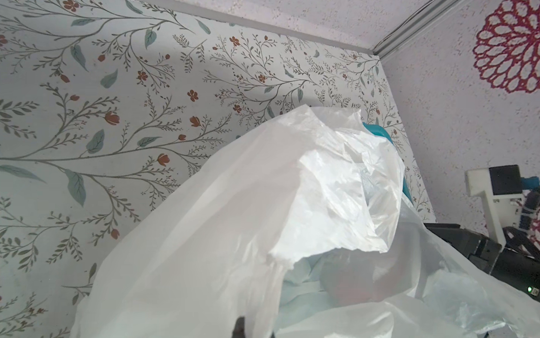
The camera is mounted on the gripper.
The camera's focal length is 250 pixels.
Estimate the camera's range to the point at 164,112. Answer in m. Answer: 0.343 metres
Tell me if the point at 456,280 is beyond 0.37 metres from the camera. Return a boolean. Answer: false
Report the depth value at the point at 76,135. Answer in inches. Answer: 10.8 inches
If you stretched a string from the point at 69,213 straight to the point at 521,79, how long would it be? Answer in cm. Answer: 86.8 centimetres
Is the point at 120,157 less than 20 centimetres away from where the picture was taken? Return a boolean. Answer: false
